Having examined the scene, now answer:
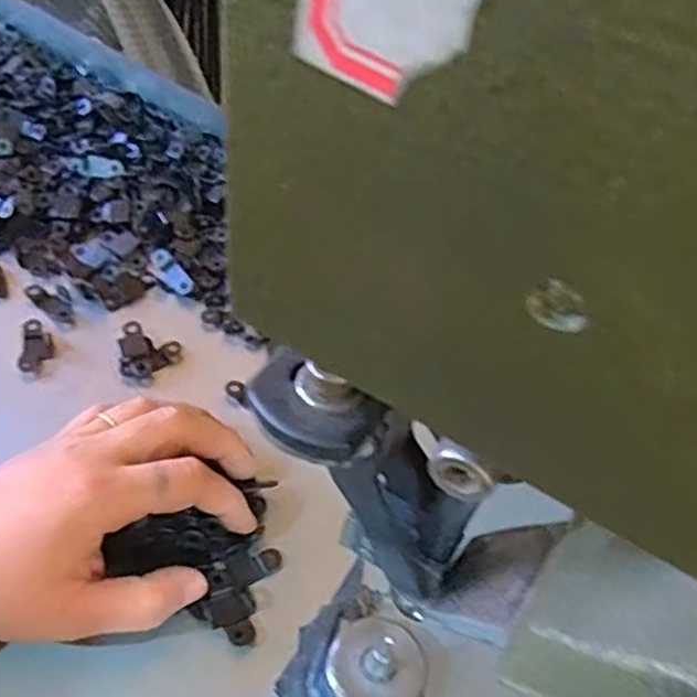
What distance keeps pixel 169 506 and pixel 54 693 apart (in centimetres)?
8.8

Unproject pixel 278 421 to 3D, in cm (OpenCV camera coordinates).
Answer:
(-1.3, 1.4, 14.0)

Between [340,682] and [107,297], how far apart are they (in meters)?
0.249

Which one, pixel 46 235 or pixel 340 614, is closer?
pixel 340 614

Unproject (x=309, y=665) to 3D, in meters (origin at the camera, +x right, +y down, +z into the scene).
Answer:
(-0.016, 0.133, 0.303)

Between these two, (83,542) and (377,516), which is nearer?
(377,516)

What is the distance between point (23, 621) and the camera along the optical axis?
0.272 m

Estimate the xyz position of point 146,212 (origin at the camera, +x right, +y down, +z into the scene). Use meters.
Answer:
(-0.120, -0.079, 0.452)

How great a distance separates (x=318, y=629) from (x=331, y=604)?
0.012m

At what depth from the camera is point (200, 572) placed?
1.009 ft

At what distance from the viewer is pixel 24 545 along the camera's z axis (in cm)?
27.0

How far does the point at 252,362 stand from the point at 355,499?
0.226 meters

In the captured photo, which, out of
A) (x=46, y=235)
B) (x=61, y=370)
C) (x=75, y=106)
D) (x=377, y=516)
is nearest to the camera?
(x=377, y=516)

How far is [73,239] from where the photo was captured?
445 millimetres

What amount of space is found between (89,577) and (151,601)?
2.6 cm

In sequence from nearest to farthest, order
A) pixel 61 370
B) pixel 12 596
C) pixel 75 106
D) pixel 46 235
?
pixel 12 596, pixel 61 370, pixel 46 235, pixel 75 106

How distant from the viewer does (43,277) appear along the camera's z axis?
0.428m

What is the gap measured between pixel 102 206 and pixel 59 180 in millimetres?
34

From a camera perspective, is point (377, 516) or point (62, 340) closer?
point (377, 516)

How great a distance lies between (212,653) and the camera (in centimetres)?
30.4

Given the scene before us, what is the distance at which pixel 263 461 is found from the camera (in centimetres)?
35.3

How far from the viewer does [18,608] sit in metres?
0.270

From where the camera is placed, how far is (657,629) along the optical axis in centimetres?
12.9
